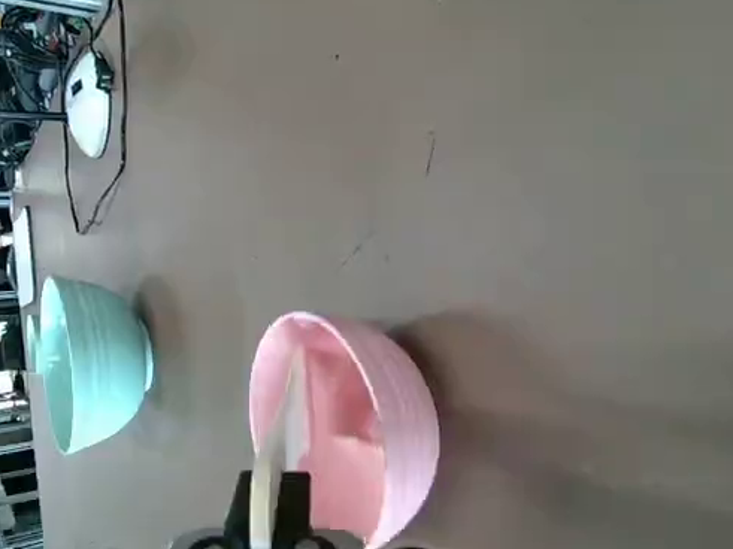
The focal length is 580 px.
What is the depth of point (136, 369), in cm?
62.0
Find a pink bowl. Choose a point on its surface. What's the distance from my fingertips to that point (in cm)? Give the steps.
Where the fingertips would meet: pixel (276, 495), depth ≈ 15.6 cm
Pink bowl: pixel (345, 433), depth ≈ 31.9 cm
Forward = object depth - fingertip depth = 31.9 - 15.6 = 16.3 cm
Right of the fingertips ≈ 2.9 cm
Down from the fingertips ≈ 2.3 cm
Straight-line distance = √(forward² + right² + down²) = √(16.3² + 2.9² + 2.3²) = 16.7 cm
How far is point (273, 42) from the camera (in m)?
0.388
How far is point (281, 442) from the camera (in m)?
0.157
